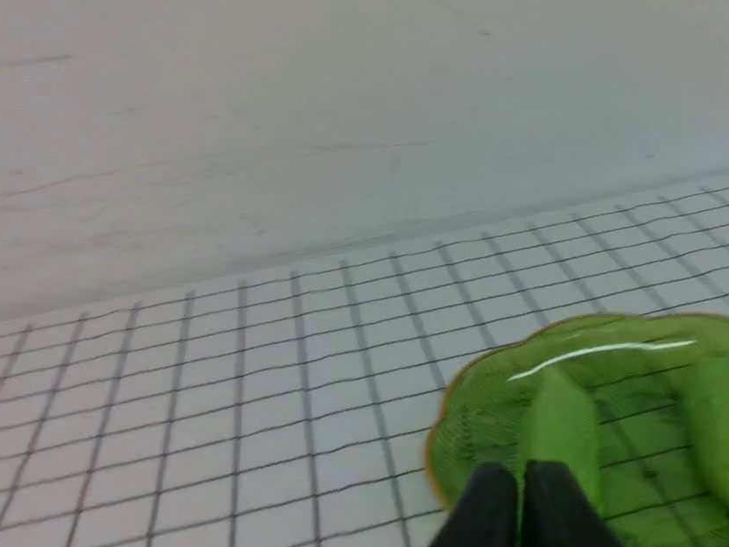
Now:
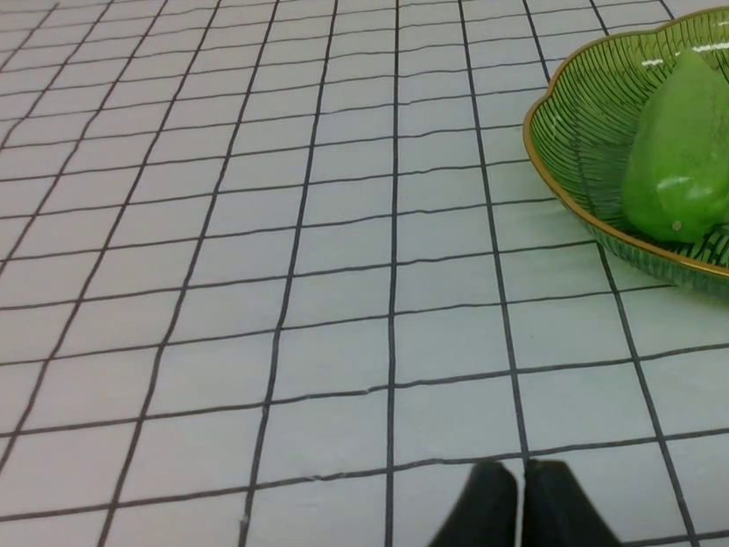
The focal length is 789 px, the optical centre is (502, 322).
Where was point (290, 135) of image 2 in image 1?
[211, 464]
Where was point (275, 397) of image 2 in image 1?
out of view
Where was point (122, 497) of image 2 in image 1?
out of view
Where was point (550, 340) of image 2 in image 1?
out of view
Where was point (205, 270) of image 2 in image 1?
out of view
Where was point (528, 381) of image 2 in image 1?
out of view
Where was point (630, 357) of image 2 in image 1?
out of view
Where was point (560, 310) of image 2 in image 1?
out of view
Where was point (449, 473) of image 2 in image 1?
out of view
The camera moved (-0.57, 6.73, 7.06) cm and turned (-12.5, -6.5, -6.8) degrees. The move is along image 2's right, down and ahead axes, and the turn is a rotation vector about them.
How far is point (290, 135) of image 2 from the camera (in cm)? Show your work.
Match in image 1: (211, 464)
Lens distortion: small
With the camera's turn undone = (211, 464) rotated by (12.5, 6.5, 6.8) degrees = (308, 260)
Parallax in y = 260 - 135 = 125 px
Pixels from centre = 260 - 322 = -62 px
Depth = (focal length · move down - pixels from centre · move ahead) / parallax = (789 · 6.73 - (-62) · 7.06) / 125 = (5309.97 - (-437.72)) / 125 = 5747.69 / 125 = 46.0 cm
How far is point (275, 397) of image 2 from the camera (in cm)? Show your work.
Match in image 1: out of view, so can't triangulate
Depth ≈ 30.3 cm
